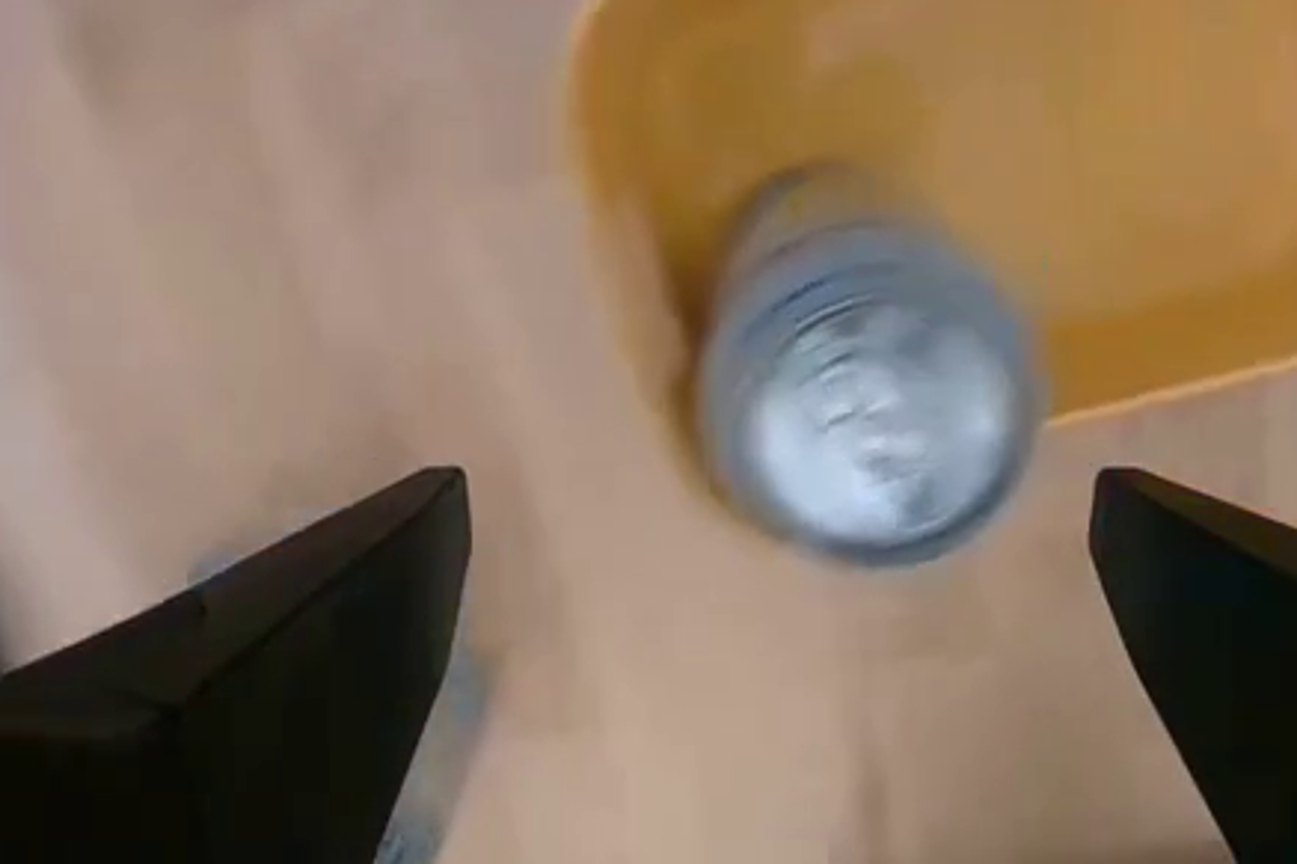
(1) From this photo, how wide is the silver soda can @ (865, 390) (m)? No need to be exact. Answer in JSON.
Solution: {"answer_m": 0.06}
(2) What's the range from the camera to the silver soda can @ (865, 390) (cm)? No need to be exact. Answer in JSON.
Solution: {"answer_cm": 17}
